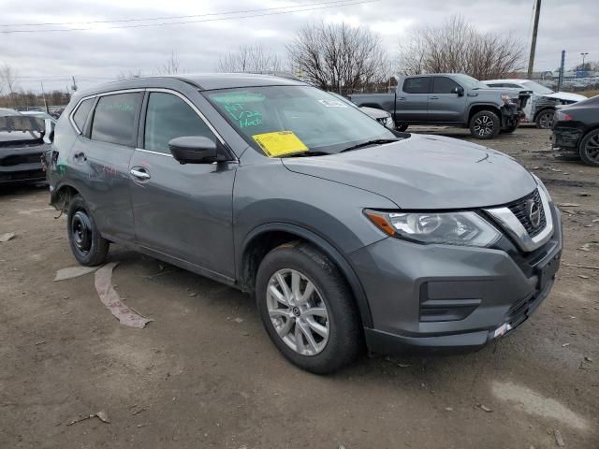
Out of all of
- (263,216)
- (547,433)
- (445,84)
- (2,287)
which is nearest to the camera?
(547,433)

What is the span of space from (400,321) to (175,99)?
2303 mm

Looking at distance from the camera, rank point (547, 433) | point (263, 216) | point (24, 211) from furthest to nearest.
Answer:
point (24, 211), point (263, 216), point (547, 433)

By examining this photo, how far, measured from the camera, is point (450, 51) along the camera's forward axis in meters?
27.9

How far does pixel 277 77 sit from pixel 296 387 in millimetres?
2617

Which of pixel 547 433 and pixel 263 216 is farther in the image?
pixel 263 216

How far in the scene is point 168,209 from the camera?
3.53m

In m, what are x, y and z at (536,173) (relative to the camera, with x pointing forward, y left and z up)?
(8.70, -4.24, 0.91)

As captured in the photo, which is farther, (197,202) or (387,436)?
(197,202)

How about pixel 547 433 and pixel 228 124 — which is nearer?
pixel 547 433

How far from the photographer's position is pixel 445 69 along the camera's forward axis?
90.9 ft

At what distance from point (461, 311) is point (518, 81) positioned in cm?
1628

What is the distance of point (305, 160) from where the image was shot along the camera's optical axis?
294cm

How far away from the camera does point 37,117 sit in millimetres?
10211

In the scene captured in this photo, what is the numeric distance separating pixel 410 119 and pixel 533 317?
12.2 metres

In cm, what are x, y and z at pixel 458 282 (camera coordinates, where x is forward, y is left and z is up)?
(232, -76, -28)

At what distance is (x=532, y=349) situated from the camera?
3.10 m

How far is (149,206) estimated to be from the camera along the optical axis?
3.71 metres

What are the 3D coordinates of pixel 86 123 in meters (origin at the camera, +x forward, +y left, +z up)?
(4.59, 2.01, 0.96)

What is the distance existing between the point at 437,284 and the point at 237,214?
131 centimetres

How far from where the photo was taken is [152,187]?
364 centimetres

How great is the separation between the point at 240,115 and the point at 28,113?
9.89m

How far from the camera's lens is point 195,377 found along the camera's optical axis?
9.75ft
